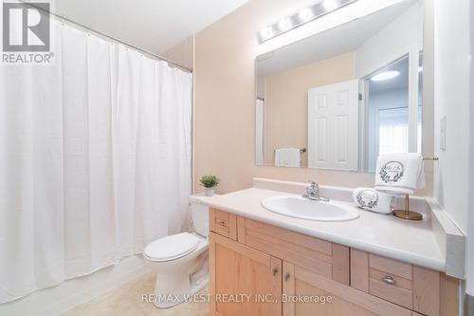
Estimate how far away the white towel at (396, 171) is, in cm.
85.9
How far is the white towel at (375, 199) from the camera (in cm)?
95.2
